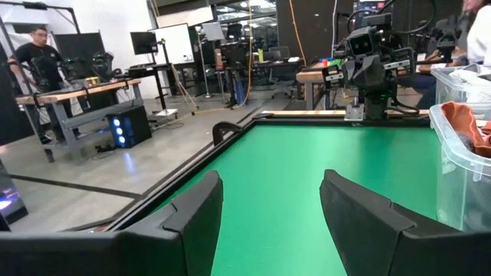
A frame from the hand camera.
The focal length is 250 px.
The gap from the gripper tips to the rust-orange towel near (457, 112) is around 276 millimeters.
